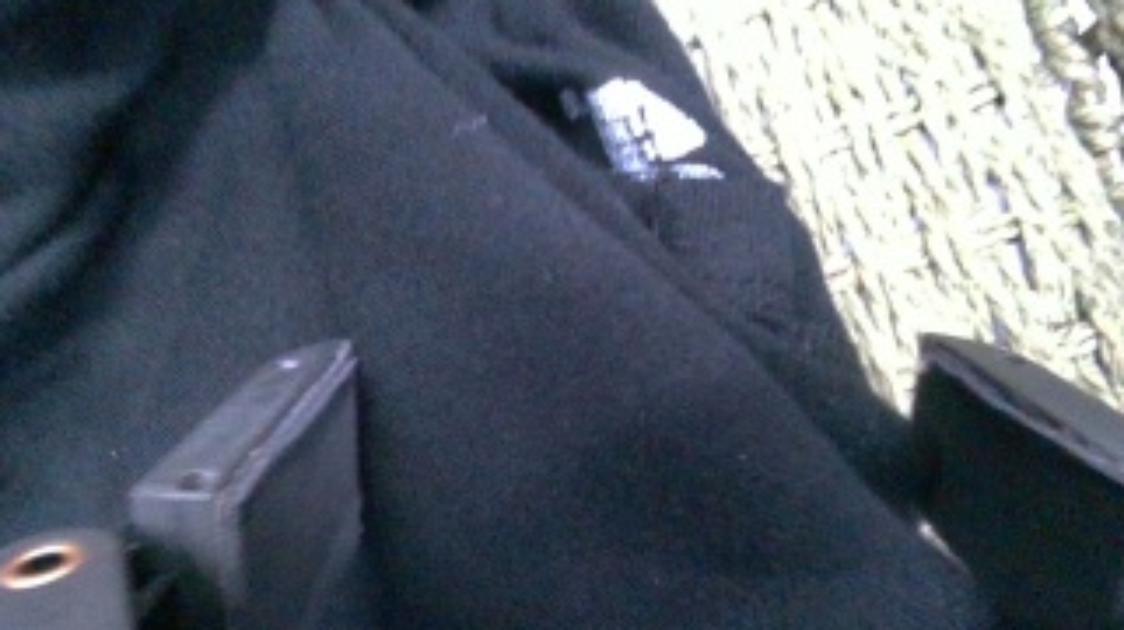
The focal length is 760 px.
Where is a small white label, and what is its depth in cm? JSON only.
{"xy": [646, 131], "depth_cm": 10.7}
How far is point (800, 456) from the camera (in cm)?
9.1
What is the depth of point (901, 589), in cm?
8.7
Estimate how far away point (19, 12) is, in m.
0.104
